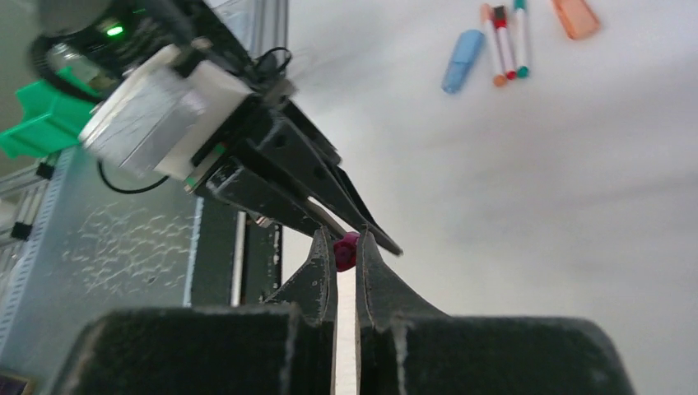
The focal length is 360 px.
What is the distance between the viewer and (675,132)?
29.6 cm

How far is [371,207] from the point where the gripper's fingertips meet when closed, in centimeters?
23.0

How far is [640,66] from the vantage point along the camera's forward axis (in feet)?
1.081

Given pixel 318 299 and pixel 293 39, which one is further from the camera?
pixel 293 39

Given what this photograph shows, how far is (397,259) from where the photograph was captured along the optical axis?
1.128ft

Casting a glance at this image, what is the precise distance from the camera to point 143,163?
0.131 m

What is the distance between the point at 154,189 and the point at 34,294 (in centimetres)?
24.9

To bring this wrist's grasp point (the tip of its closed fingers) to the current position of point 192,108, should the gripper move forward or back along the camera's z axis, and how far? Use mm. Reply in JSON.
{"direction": "back", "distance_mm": 19}

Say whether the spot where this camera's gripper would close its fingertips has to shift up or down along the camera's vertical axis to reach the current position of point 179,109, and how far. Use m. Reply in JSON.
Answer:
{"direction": "up", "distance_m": 0.049}

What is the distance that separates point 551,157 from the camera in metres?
0.327

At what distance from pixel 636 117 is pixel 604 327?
0.188 meters

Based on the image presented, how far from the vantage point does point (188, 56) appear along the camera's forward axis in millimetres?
132

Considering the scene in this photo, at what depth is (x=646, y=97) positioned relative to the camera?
0.316 metres

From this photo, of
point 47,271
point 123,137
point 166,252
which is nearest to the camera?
point 123,137

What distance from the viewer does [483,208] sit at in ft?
1.091

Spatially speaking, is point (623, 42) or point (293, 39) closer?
point (623, 42)

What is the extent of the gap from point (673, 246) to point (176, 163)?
345 millimetres

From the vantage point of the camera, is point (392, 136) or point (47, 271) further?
point (47, 271)

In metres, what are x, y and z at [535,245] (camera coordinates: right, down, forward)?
(0.157, 0.041, 0.302)

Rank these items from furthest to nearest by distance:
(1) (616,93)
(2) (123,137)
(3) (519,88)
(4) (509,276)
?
(3) (519,88), (1) (616,93), (4) (509,276), (2) (123,137)

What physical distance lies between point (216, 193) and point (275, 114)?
0.160ft

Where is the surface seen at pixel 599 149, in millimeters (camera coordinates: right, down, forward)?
(221, -43, 313)

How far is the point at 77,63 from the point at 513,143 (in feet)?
2.555

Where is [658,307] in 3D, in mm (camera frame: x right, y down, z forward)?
(222, 79, 254)

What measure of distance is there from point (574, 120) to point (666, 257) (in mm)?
139

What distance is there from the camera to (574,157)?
12.56 inches

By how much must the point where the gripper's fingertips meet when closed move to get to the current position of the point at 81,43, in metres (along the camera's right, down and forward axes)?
(-0.126, -0.090, 0.016)
